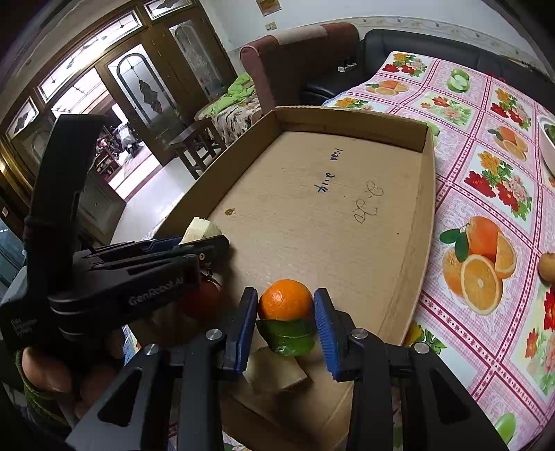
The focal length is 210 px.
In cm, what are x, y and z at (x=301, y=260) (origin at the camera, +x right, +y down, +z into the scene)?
(1.4, 1.6, 16.0)

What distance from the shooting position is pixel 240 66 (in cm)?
225.4

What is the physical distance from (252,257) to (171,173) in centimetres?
256.4

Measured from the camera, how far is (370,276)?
138mm

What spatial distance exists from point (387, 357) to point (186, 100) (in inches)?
125.84

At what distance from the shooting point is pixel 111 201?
2.06 meters

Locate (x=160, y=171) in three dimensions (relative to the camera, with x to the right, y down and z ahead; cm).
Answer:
(-162.9, -88.8, 240.0)

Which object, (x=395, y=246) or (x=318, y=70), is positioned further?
(x=318, y=70)

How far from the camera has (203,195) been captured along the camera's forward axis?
210mm

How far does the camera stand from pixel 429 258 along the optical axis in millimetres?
133

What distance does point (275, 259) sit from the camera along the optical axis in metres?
0.17

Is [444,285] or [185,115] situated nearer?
[444,285]

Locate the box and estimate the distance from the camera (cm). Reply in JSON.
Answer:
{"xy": [427, 215], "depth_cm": 12.1}

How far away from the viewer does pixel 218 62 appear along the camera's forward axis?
216.3 cm

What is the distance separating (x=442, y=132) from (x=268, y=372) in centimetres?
31.7

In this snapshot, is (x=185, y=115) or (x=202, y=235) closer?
(x=202, y=235)

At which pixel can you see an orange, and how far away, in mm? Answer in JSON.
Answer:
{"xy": [286, 300], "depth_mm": 110}

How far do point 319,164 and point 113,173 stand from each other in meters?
4.91

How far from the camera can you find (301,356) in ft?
0.40
